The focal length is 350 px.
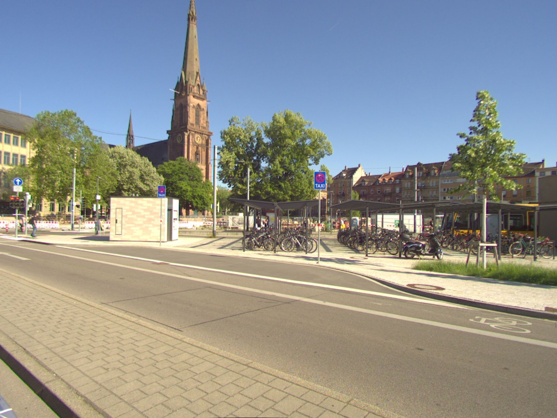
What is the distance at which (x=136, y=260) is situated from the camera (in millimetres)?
13072

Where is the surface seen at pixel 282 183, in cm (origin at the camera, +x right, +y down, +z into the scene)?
(64, -422, 6027)

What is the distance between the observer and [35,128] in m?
59.3

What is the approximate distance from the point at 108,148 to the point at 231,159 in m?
30.5

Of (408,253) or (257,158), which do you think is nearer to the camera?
(408,253)

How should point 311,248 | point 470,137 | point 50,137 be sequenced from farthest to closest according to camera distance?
point 50,137
point 311,248
point 470,137

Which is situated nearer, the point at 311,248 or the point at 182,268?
the point at 182,268

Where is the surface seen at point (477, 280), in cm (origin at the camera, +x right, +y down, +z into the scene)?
(525, 185, 967)

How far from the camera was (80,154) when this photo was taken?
65464mm

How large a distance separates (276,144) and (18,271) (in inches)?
2093

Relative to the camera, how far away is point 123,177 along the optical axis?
66.7 meters

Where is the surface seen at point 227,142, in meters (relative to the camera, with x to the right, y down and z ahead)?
(-9.09, -11.25, 60.35)

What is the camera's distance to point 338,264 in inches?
495

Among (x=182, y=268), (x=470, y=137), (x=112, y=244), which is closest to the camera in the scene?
(x=182, y=268)

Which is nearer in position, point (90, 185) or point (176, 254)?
point (176, 254)

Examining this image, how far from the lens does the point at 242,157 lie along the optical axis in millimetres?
62648

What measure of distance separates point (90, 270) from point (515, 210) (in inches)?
736

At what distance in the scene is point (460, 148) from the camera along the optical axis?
13075mm

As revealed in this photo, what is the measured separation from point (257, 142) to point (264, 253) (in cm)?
5351

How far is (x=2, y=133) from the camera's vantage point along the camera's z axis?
67.4 m

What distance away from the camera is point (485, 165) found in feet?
38.7

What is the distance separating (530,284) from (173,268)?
9.96 m

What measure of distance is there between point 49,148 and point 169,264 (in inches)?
2285
